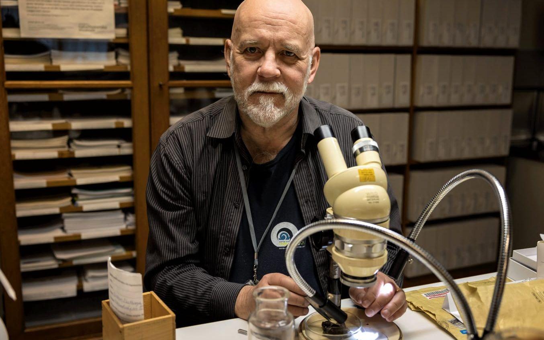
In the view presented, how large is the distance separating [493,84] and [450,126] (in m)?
0.43

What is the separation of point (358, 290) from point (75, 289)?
6.40 feet

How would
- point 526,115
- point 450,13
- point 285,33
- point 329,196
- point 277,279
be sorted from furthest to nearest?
point 526,115 > point 450,13 > point 285,33 > point 277,279 > point 329,196

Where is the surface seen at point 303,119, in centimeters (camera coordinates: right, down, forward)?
(10, -16, 160)

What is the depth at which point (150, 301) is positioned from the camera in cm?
99

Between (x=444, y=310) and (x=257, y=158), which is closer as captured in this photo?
(x=444, y=310)

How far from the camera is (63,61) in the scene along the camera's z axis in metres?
2.47

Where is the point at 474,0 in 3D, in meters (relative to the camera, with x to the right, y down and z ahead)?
(1.27, -1.07, 3.15)

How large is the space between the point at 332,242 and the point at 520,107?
11.1 feet

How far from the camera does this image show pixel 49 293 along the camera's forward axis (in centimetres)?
256

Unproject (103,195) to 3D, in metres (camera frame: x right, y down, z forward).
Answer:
(-0.88, 0.13, 2.62)

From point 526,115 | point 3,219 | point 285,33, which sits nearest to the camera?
point 285,33

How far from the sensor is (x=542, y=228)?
3291mm

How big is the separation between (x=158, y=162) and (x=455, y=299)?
0.99 meters

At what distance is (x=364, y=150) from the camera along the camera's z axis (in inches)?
35.5

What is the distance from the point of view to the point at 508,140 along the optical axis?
342 cm

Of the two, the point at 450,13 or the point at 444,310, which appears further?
the point at 450,13

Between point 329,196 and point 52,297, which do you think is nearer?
point 329,196

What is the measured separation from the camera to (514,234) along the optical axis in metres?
3.53

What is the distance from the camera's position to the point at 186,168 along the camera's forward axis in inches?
58.6

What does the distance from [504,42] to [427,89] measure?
0.65m

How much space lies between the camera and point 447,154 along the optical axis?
3.26 meters

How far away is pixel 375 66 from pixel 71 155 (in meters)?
1.79
